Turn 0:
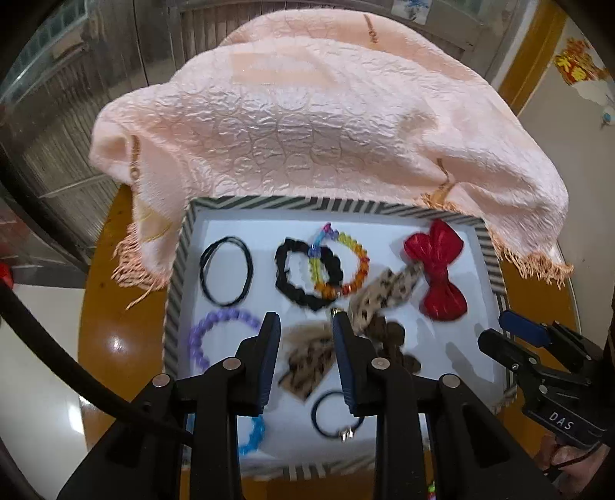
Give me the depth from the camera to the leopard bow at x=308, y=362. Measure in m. About 0.16 m.
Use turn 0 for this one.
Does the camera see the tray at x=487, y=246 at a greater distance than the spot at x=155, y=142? Yes.
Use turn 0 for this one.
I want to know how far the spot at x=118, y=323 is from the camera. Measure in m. About 0.17 m.
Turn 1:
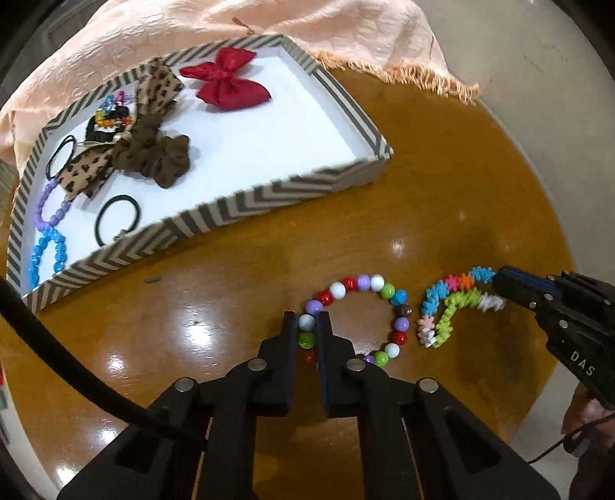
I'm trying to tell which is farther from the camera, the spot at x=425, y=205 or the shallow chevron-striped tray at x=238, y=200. The spot at x=425, y=205.
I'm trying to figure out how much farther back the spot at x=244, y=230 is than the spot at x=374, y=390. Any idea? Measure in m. About 0.08 m.
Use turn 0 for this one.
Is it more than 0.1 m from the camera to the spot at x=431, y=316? Yes.
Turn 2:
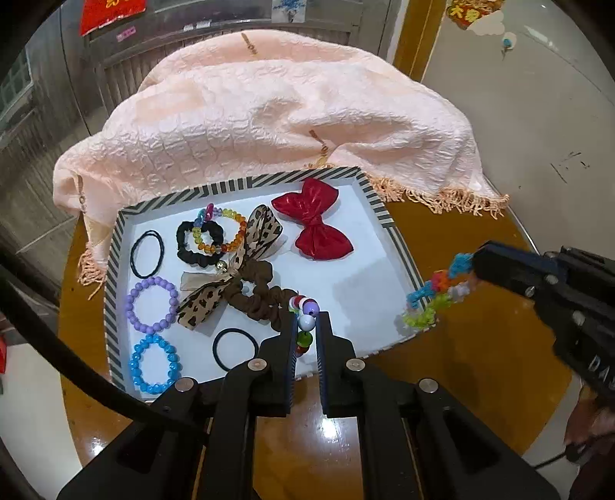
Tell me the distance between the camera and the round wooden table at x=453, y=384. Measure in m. About 0.21 m.
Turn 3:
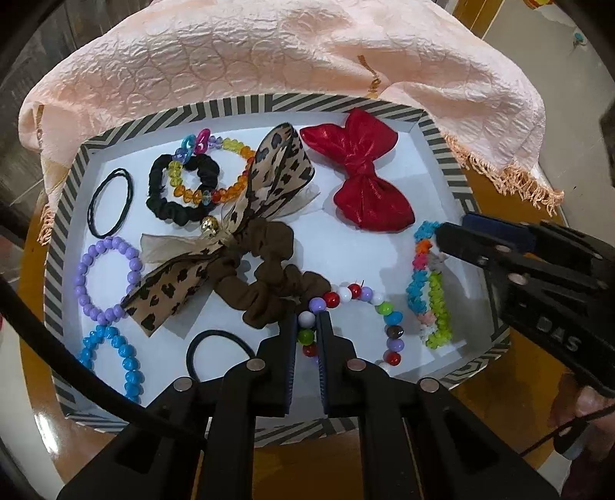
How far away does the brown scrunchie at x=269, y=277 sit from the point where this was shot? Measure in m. About 0.12 m.
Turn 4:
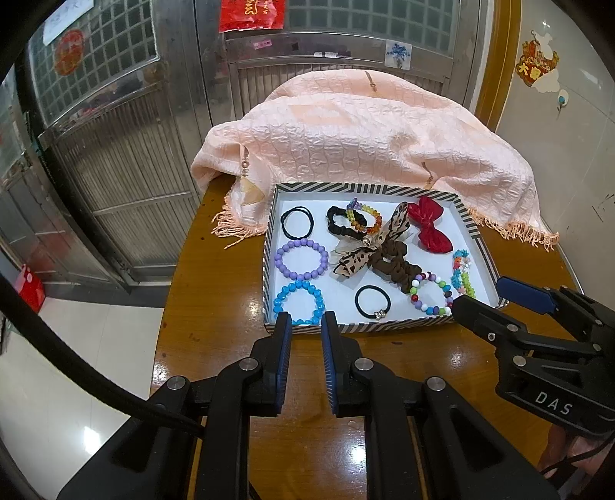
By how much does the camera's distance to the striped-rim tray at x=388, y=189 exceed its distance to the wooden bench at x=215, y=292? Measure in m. About 0.07 m.
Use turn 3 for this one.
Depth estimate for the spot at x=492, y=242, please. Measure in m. About 0.09 m.
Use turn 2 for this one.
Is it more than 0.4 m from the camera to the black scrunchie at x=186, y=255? No.
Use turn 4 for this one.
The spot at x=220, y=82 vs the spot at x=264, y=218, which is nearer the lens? The spot at x=264, y=218.
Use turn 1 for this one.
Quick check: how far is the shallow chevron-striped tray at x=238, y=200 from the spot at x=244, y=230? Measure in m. About 0.03 m.
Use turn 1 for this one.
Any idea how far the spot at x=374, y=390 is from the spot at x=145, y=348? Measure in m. About 0.13 m.
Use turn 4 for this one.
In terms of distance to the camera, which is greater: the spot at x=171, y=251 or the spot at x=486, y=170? The spot at x=171, y=251.
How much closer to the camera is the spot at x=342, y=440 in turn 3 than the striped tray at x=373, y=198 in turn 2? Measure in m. 0.16 m.
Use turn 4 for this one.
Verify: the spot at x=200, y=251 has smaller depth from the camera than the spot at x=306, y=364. No.
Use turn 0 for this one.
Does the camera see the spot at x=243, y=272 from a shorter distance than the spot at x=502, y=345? No.
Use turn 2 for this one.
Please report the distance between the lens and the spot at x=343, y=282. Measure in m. About 0.26 m.
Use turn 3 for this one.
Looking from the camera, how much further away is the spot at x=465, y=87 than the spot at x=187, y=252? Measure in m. About 0.04 m.
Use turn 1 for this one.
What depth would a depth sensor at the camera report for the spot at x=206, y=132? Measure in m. About 0.16 m.
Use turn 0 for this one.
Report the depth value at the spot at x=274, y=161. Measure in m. About 0.22 m.
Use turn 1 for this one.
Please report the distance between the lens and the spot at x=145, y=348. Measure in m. About 0.11 m.
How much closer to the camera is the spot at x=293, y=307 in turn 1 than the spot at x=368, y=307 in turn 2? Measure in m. 0.11 m.
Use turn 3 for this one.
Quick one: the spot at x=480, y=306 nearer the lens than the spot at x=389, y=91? Yes.
